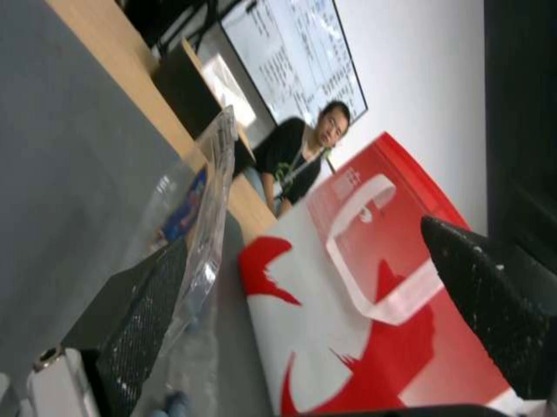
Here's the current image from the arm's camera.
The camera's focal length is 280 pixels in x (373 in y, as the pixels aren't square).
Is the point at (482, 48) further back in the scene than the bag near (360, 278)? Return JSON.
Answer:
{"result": true}
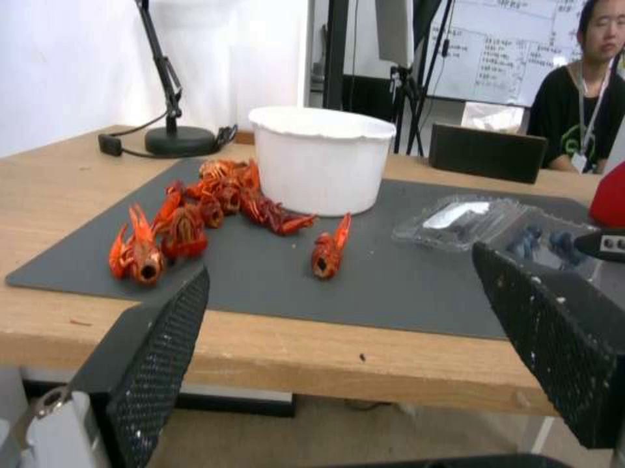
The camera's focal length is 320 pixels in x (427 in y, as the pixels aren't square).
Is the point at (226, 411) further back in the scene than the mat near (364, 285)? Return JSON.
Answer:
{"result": true}
